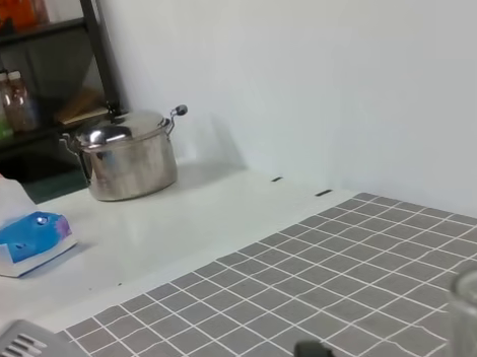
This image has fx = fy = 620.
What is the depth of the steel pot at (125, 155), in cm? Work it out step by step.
Real span ≈ 19.2 cm
Opposite edges: (122, 116), (148, 193)
Span in pixels = √((148 - 122)² + (193 - 116)²) = 81 px
Depth = focal length × real span / span in pixels = 620 × 19.2 / 81 = 147.0 cm
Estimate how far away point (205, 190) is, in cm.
129.9
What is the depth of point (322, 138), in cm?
112.6
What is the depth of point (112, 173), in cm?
135.8
